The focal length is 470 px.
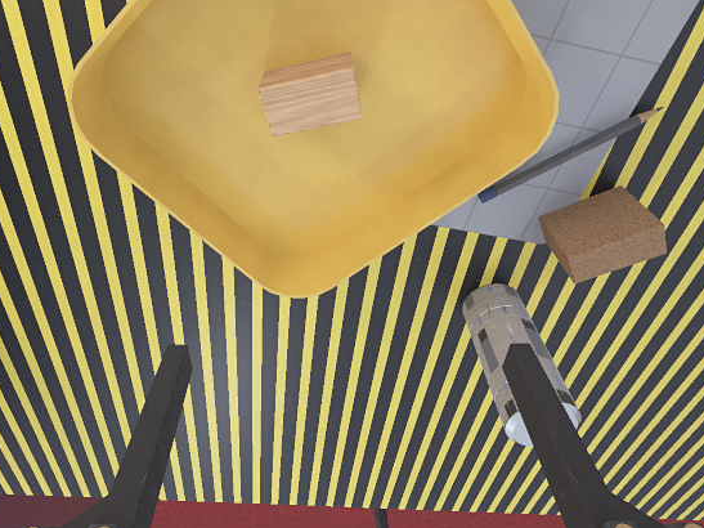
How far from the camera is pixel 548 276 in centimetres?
44.1

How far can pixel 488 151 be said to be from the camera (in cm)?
34.2

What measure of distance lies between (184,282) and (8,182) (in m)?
0.160

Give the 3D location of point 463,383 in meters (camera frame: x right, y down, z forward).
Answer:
(0.122, 0.130, 0.530)

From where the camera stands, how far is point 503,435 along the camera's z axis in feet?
1.956

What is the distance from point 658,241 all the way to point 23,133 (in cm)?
46.6

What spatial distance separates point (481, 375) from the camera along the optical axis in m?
0.523

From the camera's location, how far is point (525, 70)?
31.9 centimetres

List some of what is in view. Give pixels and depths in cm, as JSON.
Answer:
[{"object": "can", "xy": [492, 339], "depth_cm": 39.5}, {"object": "block", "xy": [310, 94], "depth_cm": 28.1}, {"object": "bin", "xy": [299, 5], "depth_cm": 28.6}, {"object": "pencil", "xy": [566, 155], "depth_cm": 35.7}, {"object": "box", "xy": [602, 235], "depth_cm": 35.6}]

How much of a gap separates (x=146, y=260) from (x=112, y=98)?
146mm

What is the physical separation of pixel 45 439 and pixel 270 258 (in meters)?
0.413

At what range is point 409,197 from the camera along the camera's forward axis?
1.220 feet

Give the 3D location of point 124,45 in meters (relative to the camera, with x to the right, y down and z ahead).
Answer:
(-0.150, -0.143, 0.292)

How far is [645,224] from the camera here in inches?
13.64

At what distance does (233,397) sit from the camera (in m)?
0.527
